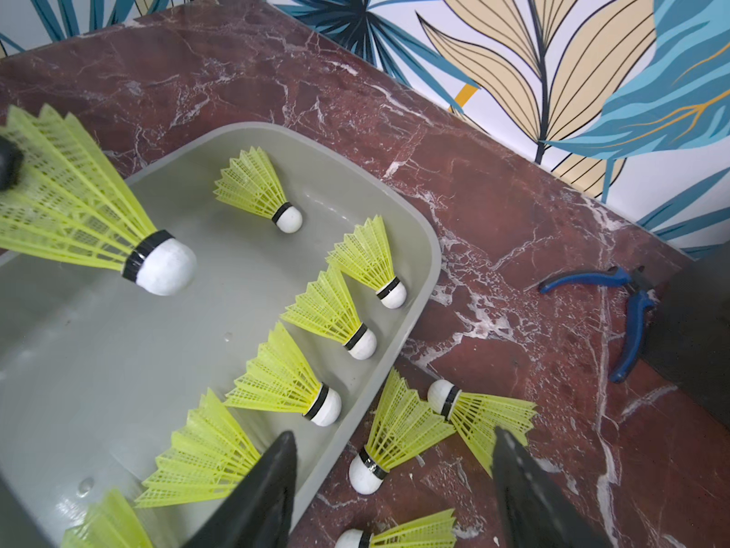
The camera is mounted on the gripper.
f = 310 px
on the wrist cam picture how far up or down is the neon yellow-green plastic shuttlecock near (x=211, y=457) from where the fingers aim
A rough figure will do. Use a full sentence.
Relative to where the jaws point in the wrist view, the neon yellow-green plastic shuttlecock near (x=211, y=457) is 0.09 m down.
Is the pliers beyond where the jaws end up after a 0.4 m advance along their pointing direction?
No
Suppose you drive the end effector forward by 0.066 m. Would you still come up short of the shallow grey-beige plastic tray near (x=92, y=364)?
Yes
How far is the neon yellow-green plastic shuttlecock near (x=211, y=457) displaced sideways from the gripper fingers? A rough figure will do. Use a full sentence.
Compared with the fingertips, the neon yellow-green plastic shuttlecock near (x=211, y=457) sits off to the side by 0.11 m to the left.
